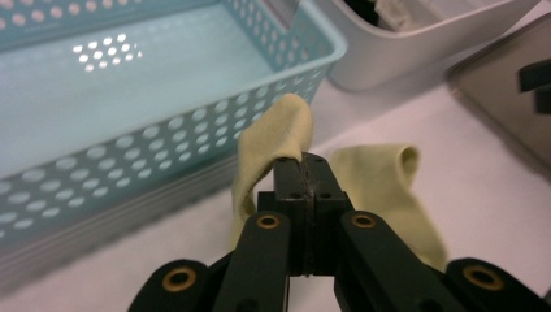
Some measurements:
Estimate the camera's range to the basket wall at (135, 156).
174mm

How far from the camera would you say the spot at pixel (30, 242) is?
188mm

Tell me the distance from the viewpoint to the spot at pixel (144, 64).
275mm

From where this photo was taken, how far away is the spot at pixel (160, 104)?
256mm

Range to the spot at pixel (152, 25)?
301mm

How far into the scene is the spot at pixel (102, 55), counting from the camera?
272mm

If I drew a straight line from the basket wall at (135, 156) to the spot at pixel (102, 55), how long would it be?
162mm

